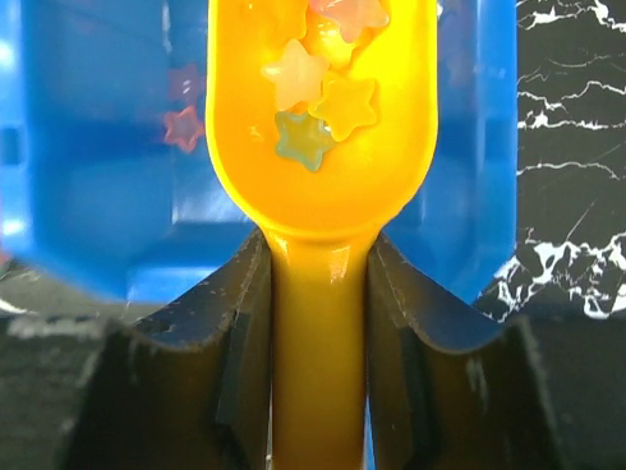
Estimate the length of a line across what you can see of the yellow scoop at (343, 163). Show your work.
Actual span ≈ 5.0 cm
Edge pixels: (213, 163), (428, 163)
Apparent span = 428 - 213 = 215 px
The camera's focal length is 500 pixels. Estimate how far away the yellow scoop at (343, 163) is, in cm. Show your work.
Depth = focal length · actual span / apparent span = 500 · 5.0 / 215 = 11.6 cm
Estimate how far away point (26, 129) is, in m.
0.148
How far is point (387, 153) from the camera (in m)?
0.118
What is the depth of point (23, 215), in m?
0.148
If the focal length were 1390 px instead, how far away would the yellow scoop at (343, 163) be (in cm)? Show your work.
Depth = focal length · actual span / apparent span = 1390 · 5.0 / 215 = 32.3 cm
